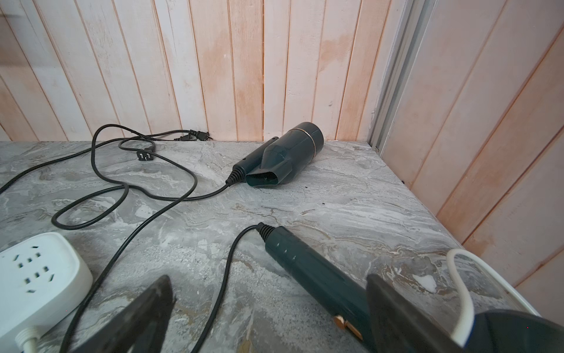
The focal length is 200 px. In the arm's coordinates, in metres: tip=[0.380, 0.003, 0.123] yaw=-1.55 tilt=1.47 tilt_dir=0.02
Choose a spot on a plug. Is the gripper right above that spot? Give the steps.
Plug: at (143, 156)
Spot straight below the gripper: below the picture
Offset right in the picture ~ -0.258 m
Offset up in the picture ~ 0.295 m
Picture right, in the arm's axes = (cos(yaw), sin(yaw)) = (cos(-1.55), sin(-1.55)) = (0.021, -1.000)
Picture up, in the arm's axes = (-sin(yaw), cos(yaw)) = (1.000, 0.021)
Move = offset right * picture right + offset up * picture up = -0.258 * (0.021, -1.000) + 0.295 * (1.000, 0.021) = (0.290, 0.264) m
New position = tip + move = (0.380, 0.003) + (0.290, 0.264) = (0.670, 0.267) m
Length of the move = sqrt(0.290**2 + 0.264**2) = 0.392 m
Lined up (within 0.02 m)? 0.392 >= 0.02, so no
